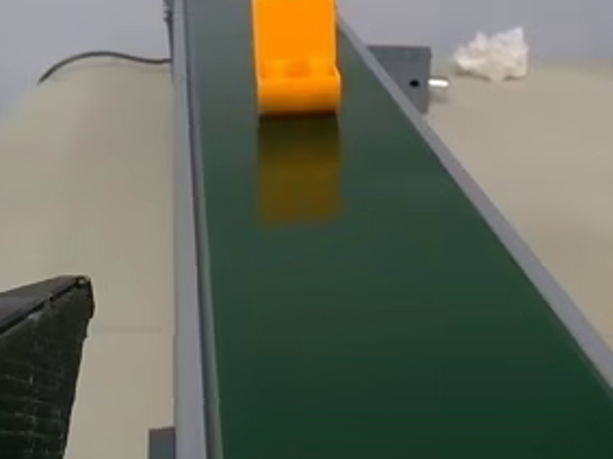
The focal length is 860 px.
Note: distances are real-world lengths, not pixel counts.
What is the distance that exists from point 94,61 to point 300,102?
1.364ft

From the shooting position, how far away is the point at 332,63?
0.317 meters

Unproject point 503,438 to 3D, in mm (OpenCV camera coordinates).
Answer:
(35, 37, 152)

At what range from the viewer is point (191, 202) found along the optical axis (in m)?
0.252

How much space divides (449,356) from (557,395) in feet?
0.074

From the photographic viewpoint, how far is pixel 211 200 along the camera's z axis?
0.251m

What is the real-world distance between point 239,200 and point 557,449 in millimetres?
127

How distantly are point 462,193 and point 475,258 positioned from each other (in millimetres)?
44

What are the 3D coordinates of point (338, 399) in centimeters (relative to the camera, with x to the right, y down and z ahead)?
(0.6, 3.2, 16.2)

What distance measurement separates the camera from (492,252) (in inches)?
8.62

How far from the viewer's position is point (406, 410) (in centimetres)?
15.9

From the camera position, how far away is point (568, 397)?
0.163m

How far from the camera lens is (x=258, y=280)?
0.668ft

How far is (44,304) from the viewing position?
0.091 meters

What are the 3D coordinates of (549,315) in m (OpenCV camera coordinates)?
(0.054, 0.019, 0.192)

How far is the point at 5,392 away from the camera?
0.077m

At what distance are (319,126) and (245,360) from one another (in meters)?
0.145

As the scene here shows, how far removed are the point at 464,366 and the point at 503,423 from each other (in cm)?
1.8
